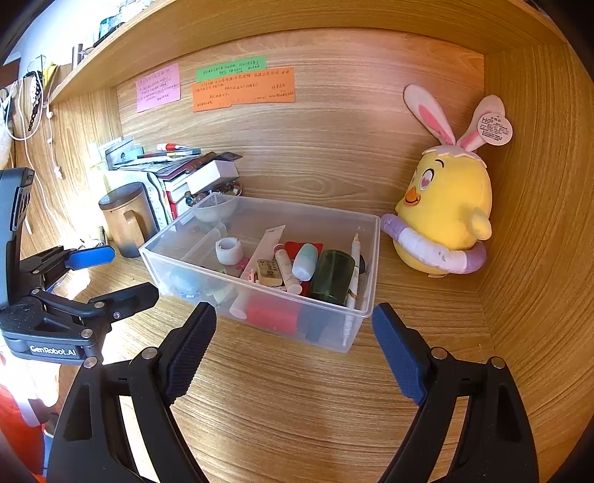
Q1. how far away is the surface at 142,333 from the camera in this shot
I need it in m.
A1. 0.224 m

Q2. What is the distance between the camera and the surface at 406,428? I need it in m.
A2. 0.137 m

Q3. Of the two, the surface at 269,328 and the surface at 117,213, which is closest to the camera?
A3. the surface at 269,328

Q4. Give me the range from the camera to the surface at 193,262. I need it in m.
A4. 0.322 m

